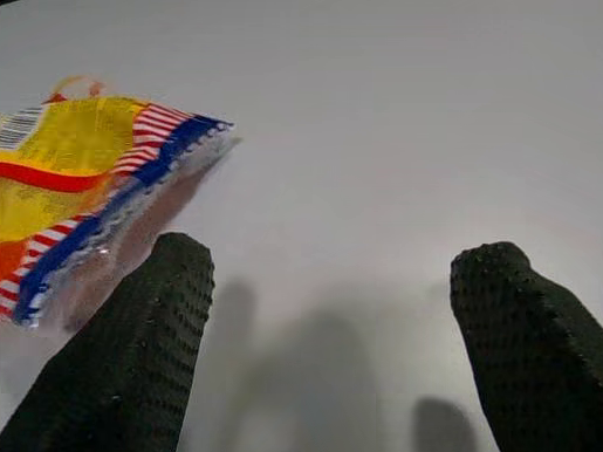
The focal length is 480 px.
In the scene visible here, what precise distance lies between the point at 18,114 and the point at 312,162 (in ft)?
0.408

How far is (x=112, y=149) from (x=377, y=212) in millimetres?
98

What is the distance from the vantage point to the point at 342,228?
15.8cm

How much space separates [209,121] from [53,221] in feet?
0.224

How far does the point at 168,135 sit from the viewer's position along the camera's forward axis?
0.566 feet

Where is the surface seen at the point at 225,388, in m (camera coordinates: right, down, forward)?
(-0.020, 0.042, 0.122)

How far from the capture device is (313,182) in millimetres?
177

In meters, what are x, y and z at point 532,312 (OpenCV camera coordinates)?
(0.036, 0.013, 0.072)

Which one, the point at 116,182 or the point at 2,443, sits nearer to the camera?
the point at 2,443

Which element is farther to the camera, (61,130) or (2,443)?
(61,130)

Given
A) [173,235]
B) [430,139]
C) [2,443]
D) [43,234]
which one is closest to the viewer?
[2,443]

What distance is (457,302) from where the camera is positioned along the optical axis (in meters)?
0.114

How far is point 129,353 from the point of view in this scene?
63 mm

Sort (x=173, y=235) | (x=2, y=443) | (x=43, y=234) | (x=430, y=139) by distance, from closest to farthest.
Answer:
(x=2, y=443)
(x=173, y=235)
(x=43, y=234)
(x=430, y=139)

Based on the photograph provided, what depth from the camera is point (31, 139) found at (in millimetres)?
181

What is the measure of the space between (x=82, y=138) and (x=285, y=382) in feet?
0.396

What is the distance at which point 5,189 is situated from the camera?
0.164m

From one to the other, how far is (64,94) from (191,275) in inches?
8.84

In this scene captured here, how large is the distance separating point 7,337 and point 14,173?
61 millimetres

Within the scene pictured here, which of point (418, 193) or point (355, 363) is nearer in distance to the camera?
point (355, 363)

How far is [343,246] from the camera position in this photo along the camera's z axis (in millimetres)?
152

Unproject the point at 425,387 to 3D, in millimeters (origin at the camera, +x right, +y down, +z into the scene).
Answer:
(30, 39, 114)

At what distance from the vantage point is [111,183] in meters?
0.156
